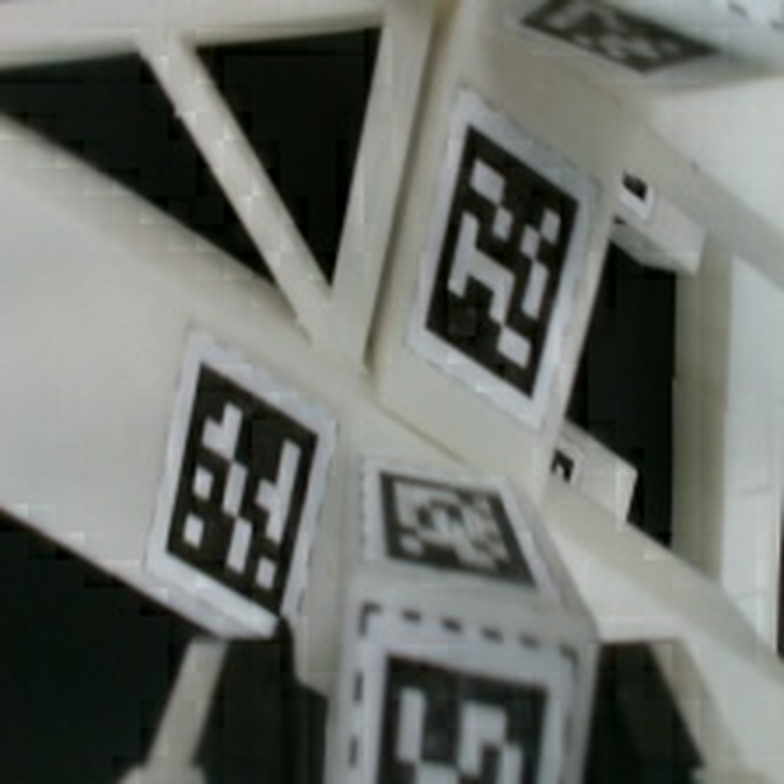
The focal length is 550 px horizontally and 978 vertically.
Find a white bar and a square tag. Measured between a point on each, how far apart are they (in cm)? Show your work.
White bar: pixel (190, 85), depth ≈ 9.0 cm
Square tag: pixel (250, 460), depth ≈ 9.3 cm
Gap in the image plane ≈ 3.6 cm
Depth gap = 9.3 − 9.0 = 0.3 cm
Distance = √(gap in the image plane² + depth gap²) = √(3.6² + 0.3²) = 3.6 cm
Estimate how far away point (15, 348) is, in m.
0.088
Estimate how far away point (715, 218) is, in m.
0.096
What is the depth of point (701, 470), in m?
0.191
